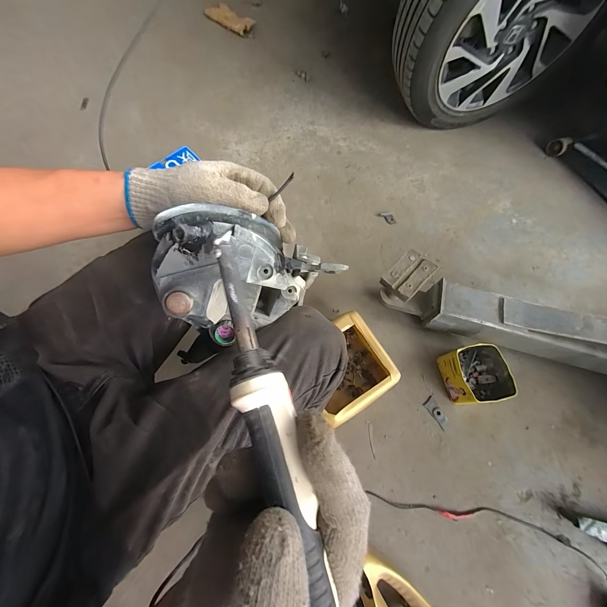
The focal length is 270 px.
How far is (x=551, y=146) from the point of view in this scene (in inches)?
40.96

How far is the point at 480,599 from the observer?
0.56m

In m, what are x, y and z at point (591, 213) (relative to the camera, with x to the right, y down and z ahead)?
(1.043, -0.327, 0.970)

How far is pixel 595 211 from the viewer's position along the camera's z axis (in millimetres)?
974

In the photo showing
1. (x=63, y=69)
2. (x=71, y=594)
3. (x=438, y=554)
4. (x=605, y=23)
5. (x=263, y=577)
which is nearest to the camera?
(x=263, y=577)

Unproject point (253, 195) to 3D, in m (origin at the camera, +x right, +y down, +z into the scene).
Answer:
(-0.050, -0.108, 0.267)

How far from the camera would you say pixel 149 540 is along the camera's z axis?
29.3 centimetres

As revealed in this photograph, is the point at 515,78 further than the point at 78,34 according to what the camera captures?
No

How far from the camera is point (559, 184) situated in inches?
39.75

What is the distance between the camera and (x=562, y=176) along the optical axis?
3.366 feet

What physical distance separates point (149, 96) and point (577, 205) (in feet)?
5.55

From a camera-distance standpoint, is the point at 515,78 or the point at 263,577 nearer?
the point at 263,577

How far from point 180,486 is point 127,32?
73.66 inches

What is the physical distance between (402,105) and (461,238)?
647mm

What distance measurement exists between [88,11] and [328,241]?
1.71m

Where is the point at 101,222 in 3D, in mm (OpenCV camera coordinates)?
(-204, -82, 271)

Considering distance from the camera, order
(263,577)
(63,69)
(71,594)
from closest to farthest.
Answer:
(263,577), (71,594), (63,69)

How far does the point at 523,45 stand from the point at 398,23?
1.309 feet

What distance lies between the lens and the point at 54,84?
1.11 meters

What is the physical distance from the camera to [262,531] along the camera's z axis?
107 mm

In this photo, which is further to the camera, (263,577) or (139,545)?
(139,545)

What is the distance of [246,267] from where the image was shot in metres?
0.23

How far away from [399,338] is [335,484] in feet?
2.26
